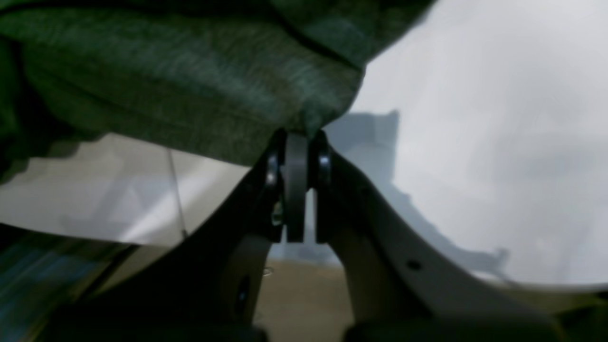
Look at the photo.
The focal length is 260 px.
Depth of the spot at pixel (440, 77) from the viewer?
4.4 in
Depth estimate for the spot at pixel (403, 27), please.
4.1 in
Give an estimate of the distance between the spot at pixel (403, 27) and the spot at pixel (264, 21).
2.3 in
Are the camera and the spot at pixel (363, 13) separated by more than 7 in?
no
